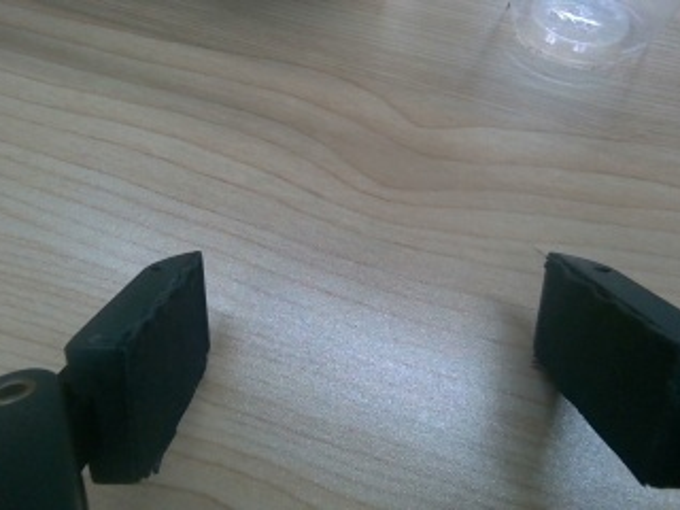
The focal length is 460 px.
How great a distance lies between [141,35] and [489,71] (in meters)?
0.119

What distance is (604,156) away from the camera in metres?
0.133

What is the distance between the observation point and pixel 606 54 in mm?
153

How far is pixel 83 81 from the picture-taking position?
0.481 feet

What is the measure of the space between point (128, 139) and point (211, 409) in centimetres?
8.4

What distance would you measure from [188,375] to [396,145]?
0.286 feet

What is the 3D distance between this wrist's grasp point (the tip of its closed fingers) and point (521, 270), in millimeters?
38

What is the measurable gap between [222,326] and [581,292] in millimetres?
75

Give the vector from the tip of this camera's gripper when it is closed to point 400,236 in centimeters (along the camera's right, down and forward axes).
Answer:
(0.8, -1.1, 0.7)

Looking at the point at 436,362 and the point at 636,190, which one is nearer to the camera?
the point at 436,362

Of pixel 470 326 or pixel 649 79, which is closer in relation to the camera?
pixel 470 326

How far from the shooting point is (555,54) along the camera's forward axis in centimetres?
15.4

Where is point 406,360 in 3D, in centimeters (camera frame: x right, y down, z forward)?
(1.5, 2.4, 10.4)

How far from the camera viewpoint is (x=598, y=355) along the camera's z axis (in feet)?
0.244

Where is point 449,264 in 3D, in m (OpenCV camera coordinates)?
(0.027, 0.002, 0.115)

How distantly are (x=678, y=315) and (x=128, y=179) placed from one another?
0.418ft

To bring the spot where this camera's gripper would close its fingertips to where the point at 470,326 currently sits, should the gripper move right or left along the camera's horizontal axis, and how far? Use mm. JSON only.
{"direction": "right", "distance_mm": 23}

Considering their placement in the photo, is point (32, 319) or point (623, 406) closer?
point (623, 406)

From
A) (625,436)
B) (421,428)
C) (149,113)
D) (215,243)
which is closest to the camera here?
(625,436)

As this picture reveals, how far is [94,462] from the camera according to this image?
0.207 feet

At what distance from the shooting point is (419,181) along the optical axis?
12.8cm

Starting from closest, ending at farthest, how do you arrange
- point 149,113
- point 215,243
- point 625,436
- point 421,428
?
point 625,436 → point 421,428 → point 215,243 → point 149,113

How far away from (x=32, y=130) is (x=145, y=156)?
1.49 inches

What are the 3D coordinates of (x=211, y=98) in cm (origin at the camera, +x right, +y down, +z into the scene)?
(-4.0, -4.9, 14.3)

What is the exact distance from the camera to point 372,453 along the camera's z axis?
0.309 feet

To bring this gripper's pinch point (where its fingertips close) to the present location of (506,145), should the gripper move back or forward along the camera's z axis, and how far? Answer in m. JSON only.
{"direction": "forward", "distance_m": 0.022}

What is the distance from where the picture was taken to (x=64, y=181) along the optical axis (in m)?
0.127
